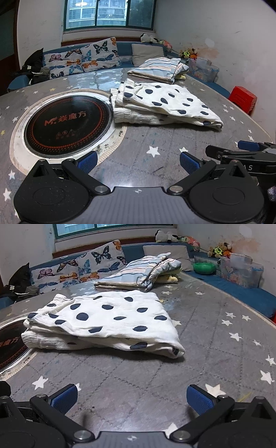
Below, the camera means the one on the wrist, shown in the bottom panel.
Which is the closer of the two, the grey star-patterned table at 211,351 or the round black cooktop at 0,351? Between the grey star-patterned table at 211,351 and the round black cooktop at 0,351, the one closer to the camera is the grey star-patterned table.
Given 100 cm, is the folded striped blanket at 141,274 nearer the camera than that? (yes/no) Yes
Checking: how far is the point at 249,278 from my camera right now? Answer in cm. The range from the camera to the point at 249,278 is 126.7 cm.
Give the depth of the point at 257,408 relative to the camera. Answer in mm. The point at 257,408 sits 68 mm from the camera.
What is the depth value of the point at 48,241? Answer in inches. The camera sees the point at 48,241 at a depth of 71.9 in.
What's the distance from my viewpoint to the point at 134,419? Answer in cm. The point at 134,419 appears at a camera distance of 15.6 cm.
